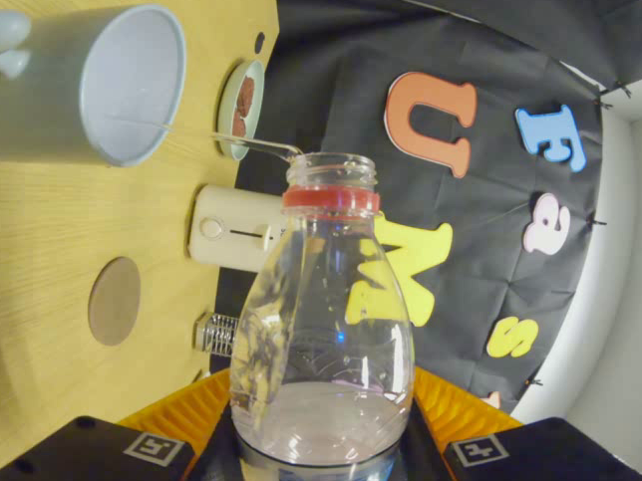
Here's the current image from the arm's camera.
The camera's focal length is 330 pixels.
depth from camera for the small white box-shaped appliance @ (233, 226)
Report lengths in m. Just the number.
0.447
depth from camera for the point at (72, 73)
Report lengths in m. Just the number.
0.064
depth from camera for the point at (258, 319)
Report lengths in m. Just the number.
0.094
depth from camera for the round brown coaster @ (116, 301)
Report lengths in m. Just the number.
0.271
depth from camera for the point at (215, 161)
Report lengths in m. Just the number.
0.543
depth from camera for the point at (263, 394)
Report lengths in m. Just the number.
0.087
